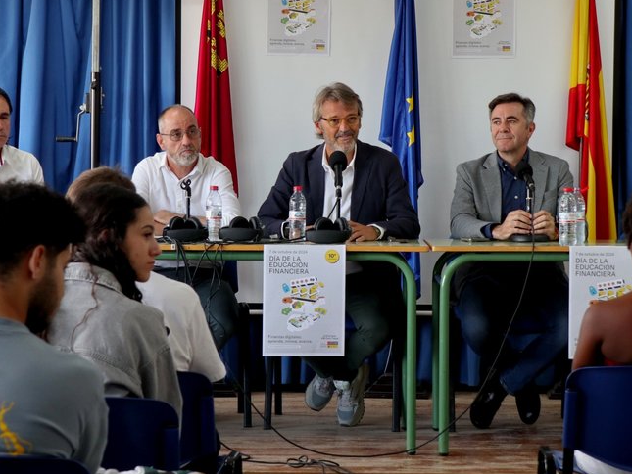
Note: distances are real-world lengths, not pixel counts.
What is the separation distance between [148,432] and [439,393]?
1901 millimetres

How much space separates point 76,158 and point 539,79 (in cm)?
234

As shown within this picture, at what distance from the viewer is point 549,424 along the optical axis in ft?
13.2

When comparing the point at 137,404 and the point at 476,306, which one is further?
the point at 476,306

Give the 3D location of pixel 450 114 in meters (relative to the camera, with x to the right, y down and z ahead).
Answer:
(0.68, -0.62, 4.95)

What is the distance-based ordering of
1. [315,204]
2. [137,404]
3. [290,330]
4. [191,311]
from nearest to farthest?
[137,404], [191,311], [290,330], [315,204]

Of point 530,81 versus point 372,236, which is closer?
point 372,236

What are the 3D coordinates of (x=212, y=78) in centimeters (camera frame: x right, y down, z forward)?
(-51, -78, 488)

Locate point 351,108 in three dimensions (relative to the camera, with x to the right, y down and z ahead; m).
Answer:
(0.15, -0.56, 4.28)

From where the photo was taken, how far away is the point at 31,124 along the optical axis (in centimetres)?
483

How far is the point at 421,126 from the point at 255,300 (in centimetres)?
121

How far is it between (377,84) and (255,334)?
140 cm

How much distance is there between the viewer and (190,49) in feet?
16.3

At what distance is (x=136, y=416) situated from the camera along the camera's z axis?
5.89ft

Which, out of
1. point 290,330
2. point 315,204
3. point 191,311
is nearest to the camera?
point 191,311

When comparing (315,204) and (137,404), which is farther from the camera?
(315,204)

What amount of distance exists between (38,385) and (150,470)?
0.34 m

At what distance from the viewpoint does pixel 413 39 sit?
483 cm

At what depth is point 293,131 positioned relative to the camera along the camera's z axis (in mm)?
4993

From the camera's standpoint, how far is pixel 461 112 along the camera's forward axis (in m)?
4.95

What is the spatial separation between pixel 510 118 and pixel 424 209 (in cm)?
86

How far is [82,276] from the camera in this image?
1978 millimetres

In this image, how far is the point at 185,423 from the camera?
87.6 inches
